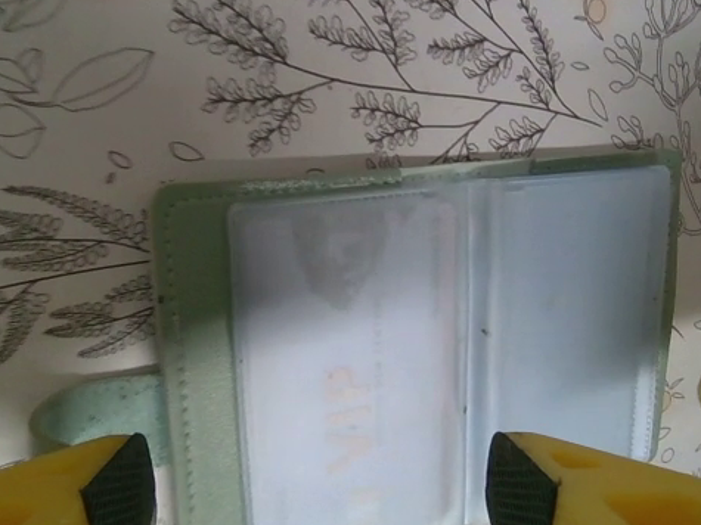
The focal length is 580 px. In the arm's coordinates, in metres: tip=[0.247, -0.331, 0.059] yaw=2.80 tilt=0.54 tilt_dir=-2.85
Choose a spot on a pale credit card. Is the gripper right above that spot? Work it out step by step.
Pale credit card: at (341, 398)
Spot straight below the gripper: (245, 385)
Error right in the image: about 0.023 m
Error up in the image: about -0.008 m
Image right, in the arm's axes = (cos(yaw), sin(yaw)) = (cos(2.80), sin(2.80)) = (-0.942, 0.335)
Image up, in the arm's axes = (-sin(yaw), cos(yaw)) = (-0.335, -0.942)
Move = error right * image right + error up * image up = 0.023 * (-0.942, 0.335) + (-0.008) * (-0.335, -0.942) = (-0.019, 0.015) m
New position = tip + move = (0.247, -0.331) + (-0.019, 0.015) = (0.228, -0.316) m
Distance to move = sqrt((-0.019)^2 + 0.015^2) = 0.024 m
Lined up (within 0.02 m)? 0.024 >= 0.02, so no
